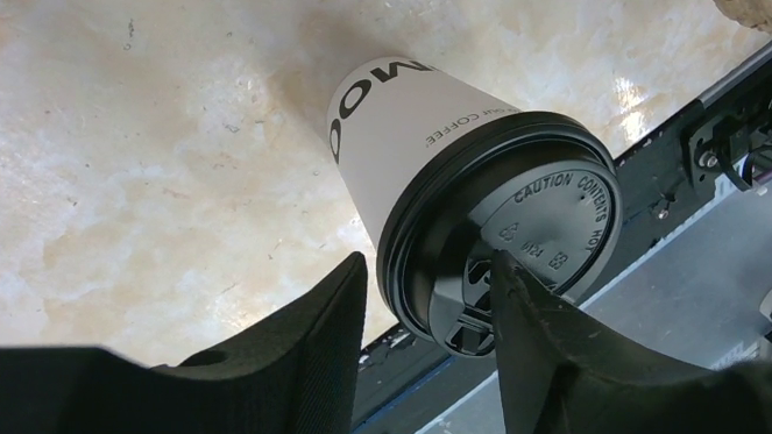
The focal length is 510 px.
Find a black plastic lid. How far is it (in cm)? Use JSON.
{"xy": [514, 192], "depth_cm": 14.6}
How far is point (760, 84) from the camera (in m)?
0.367
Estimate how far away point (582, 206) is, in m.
0.163
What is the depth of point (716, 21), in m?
0.325
